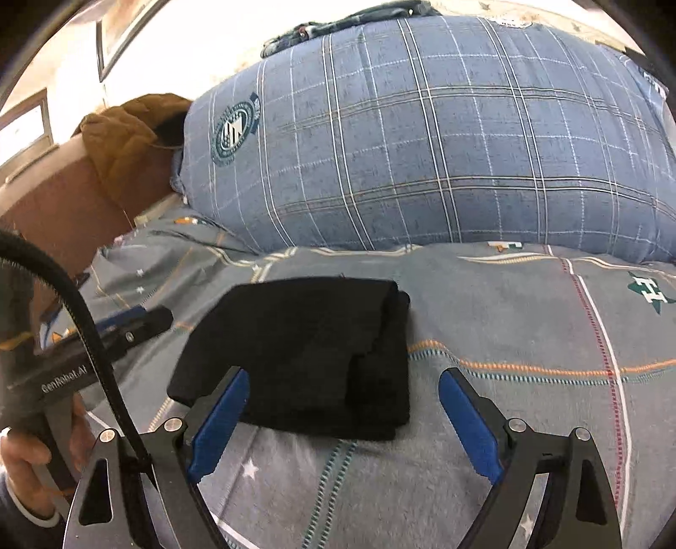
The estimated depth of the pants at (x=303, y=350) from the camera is 18.1 centimeters.
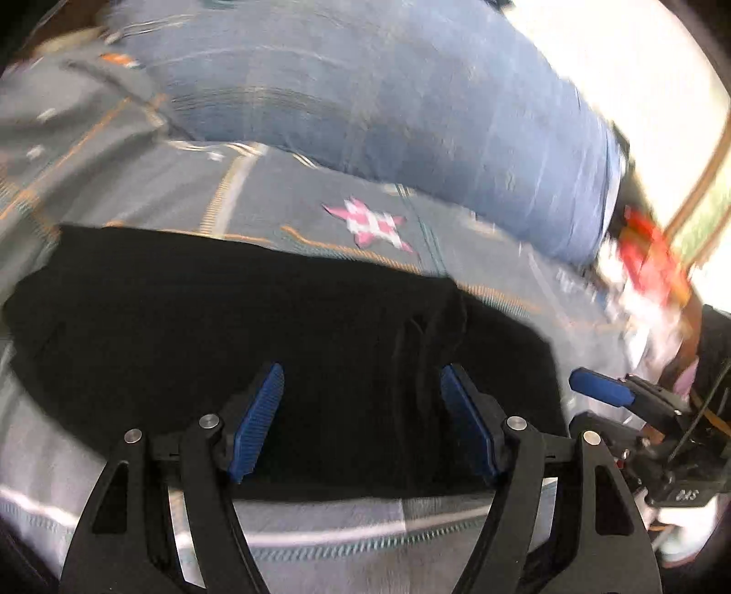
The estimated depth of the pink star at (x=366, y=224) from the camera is 28.9 centimeters.
